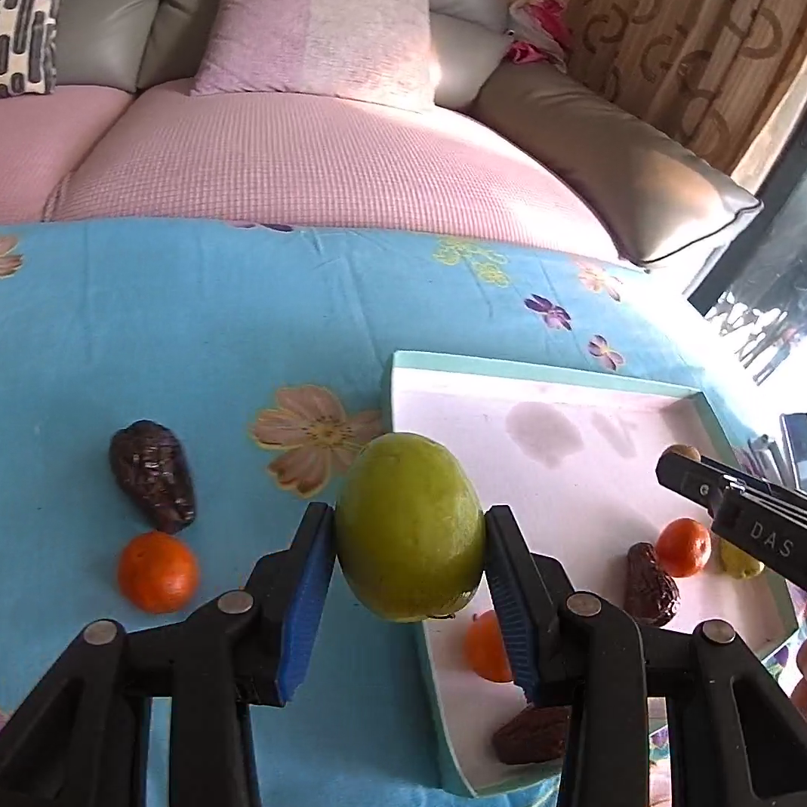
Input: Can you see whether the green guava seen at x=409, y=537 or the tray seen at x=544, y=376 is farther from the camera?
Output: the tray
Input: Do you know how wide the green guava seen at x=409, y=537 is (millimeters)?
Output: approximately 37mm
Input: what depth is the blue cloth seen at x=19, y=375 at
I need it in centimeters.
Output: approximately 20.5cm
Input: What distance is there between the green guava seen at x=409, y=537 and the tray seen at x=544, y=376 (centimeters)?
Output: approximately 22.8cm
